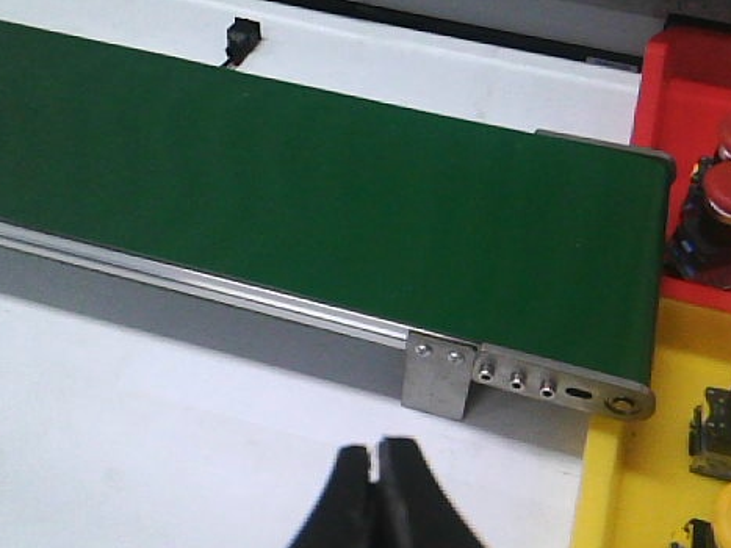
sensor-to-point at [518, 318] distance - 35.9 centimeters
the point at [69, 202] camera depth - 40.4 centimeters
the point at [263, 508] z distance from camera - 37.3 centimeters
